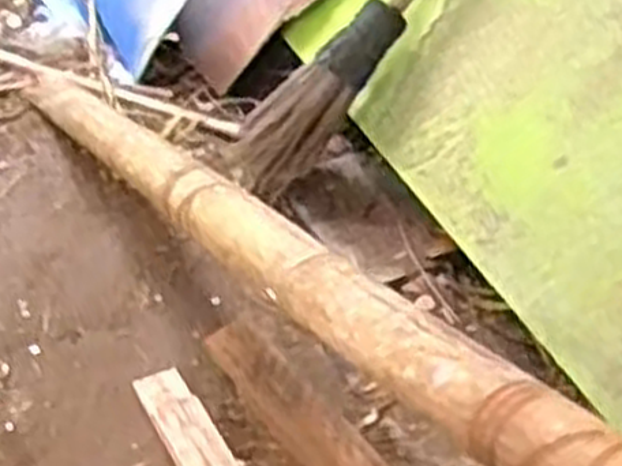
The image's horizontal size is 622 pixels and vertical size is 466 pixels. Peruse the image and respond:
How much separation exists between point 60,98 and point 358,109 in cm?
42.8

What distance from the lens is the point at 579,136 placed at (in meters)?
1.247

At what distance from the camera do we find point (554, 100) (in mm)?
1277

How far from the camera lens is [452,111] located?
1376 mm

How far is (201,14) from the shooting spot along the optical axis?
1.667 m

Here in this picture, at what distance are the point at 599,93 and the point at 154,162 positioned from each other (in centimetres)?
49.5

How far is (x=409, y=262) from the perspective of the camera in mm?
1370

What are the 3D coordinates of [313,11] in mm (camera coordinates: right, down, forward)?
(-1, -314, 1609)

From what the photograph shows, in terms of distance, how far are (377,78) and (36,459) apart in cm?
66.6

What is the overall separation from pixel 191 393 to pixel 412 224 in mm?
397

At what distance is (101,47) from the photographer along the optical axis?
170.1cm

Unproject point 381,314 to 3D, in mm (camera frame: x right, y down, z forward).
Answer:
(54, 64, 862)

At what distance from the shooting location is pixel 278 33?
1.623 m

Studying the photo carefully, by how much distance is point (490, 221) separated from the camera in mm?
1287

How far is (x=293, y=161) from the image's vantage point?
1.483 m

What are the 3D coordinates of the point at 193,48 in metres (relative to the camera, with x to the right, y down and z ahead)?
(-0.180, -0.275, 1.661)

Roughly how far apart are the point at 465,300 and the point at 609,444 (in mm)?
677

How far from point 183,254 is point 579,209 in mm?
477
